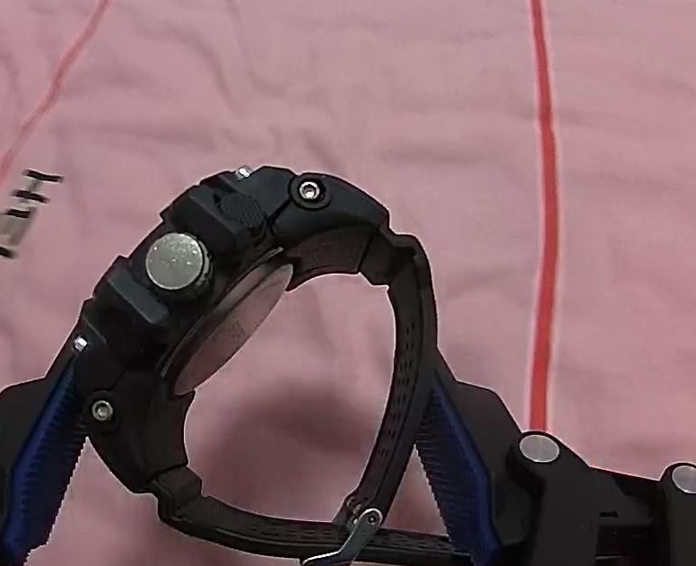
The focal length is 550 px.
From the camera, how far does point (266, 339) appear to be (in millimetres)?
174

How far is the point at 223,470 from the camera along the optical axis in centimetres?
15.4

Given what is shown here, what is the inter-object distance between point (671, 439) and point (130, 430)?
0.148 m

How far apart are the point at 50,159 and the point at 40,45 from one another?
0.103 metres

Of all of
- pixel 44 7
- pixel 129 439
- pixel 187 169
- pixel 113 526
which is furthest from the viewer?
pixel 44 7

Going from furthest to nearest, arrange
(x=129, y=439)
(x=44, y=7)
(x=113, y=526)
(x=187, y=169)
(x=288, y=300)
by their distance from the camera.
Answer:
(x=44, y=7) → (x=187, y=169) → (x=288, y=300) → (x=113, y=526) → (x=129, y=439)

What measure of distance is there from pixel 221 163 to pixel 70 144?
0.081 m

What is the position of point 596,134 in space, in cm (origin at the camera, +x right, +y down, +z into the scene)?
(10.1, -5.5, 19.8)

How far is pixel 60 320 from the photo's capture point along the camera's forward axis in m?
0.182

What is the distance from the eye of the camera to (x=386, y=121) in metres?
0.211

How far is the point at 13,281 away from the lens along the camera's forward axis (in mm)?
191

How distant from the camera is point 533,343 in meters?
0.164

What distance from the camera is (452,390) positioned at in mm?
95

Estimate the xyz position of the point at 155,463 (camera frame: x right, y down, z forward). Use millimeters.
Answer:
(-31, 32, 87)

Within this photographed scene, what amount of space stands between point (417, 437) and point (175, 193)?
0.145 m

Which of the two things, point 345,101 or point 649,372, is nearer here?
point 649,372

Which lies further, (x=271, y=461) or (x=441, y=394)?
(x=271, y=461)

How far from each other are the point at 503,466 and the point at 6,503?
0.235ft

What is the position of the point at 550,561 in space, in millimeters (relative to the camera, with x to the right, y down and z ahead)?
(26, 35, 60)

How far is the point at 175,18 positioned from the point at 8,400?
0.245 m

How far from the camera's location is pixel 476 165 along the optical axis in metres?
0.197

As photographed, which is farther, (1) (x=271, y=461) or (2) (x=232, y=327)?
(1) (x=271, y=461)

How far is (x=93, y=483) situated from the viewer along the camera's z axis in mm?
153
